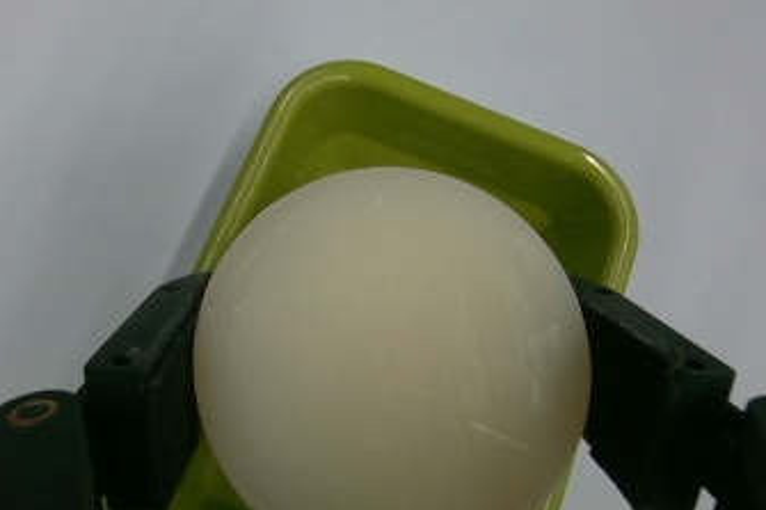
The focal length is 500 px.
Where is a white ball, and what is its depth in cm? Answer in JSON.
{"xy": [392, 344], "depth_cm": 7.2}
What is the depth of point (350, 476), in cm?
7.2
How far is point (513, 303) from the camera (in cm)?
7.4
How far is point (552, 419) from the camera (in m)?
0.073
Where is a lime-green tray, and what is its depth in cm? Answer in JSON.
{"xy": [355, 117], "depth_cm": 12.9}
